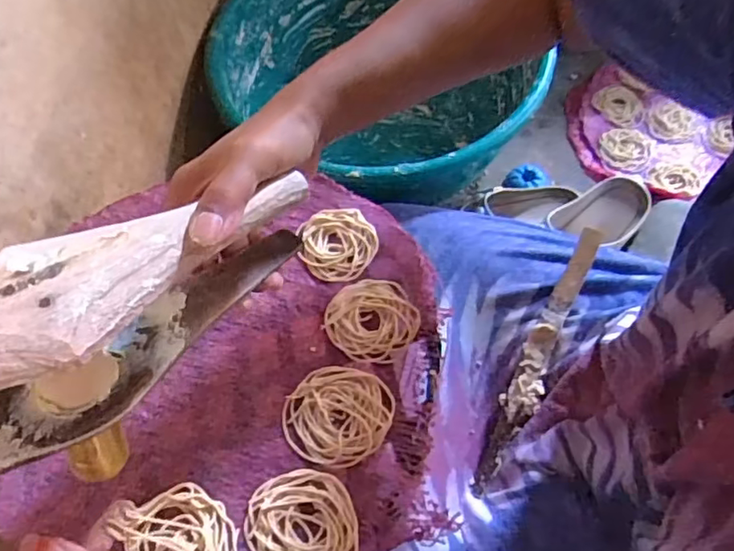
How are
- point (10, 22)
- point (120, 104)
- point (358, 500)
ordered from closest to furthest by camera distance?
1. point (358, 500)
2. point (10, 22)
3. point (120, 104)

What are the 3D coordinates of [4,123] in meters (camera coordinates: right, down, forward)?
(-0.286, -0.120, 0.470)

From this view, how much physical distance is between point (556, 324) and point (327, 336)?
217mm

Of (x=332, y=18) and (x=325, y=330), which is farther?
(x=332, y=18)

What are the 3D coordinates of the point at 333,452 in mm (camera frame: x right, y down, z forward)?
(-23, 125, 420)

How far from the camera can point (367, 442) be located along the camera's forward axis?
42.0 cm

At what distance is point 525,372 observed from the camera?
54.0cm

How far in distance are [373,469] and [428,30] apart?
29.5cm

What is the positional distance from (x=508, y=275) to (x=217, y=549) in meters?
0.350

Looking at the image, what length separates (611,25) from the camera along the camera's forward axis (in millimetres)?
344

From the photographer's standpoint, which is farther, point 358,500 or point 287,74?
point 287,74

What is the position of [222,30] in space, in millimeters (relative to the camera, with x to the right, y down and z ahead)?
(-189, -318, 775)

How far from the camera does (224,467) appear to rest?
424mm

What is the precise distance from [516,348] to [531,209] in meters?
0.284

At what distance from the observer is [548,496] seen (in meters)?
0.468

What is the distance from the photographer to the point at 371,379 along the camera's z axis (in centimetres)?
44.4

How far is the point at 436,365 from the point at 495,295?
0.479ft

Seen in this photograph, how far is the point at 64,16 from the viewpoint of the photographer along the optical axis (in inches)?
20.63

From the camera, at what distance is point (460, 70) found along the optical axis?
16.15 inches

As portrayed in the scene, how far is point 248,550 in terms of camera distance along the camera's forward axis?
0.397 meters

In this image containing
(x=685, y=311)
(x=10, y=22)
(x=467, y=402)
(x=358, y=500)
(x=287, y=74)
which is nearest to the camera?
(x=685, y=311)

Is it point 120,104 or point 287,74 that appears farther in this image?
point 287,74

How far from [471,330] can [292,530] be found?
0.258m
